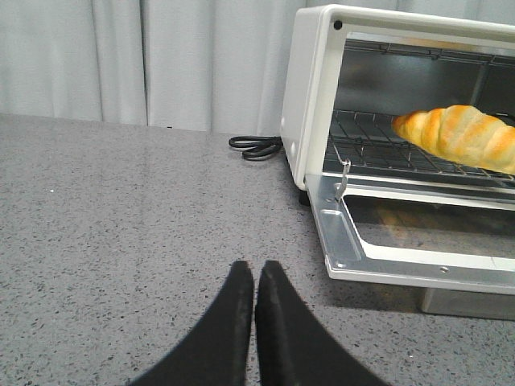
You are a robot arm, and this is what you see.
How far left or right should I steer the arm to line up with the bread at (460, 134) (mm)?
195 millimetres right, more or less.

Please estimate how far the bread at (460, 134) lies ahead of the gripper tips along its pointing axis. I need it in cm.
Roughly 26.7 centimetres ahead of the tips.

